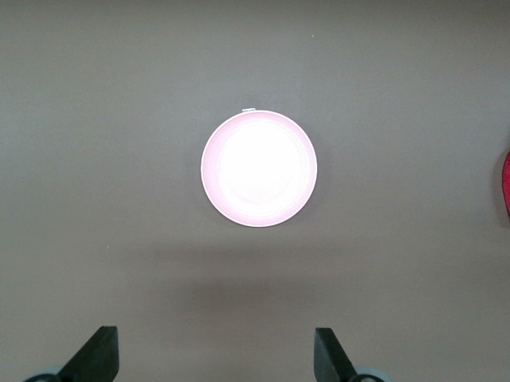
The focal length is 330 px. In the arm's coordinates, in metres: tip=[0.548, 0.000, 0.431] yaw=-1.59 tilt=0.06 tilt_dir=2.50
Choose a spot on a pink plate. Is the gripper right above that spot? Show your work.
Pink plate: at (259, 169)
Where the gripper would land: (241, 211)
Gap right in the picture ~ 0.032 m
Gap up in the picture ~ 0.074 m
Picture right, in the arm's axes = (cos(yaw), sin(yaw)) = (cos(-1.59), sin(-1.59)) = (-0.019, -1.000)
Picture up, in the arm's axes = (-sin(yaw), cos(yaw)) = (1.000, -0.019)
Move = gap right * picture right + gap up * picture up = 0.032 * (-0.019, -1.000) + 0.074 * (1.000, -0.019) = (0.073, -0.033) m
Goal = tip + move = (0.548, 0.000) + (0.073, -0.033) = (0.621, -0.033) m
Distance to move = sqrt(0.073**2 + (-0.033)**2) = 0.080 m
Lined up (within 0.02 m)? 0.080 >= 0.02, so no
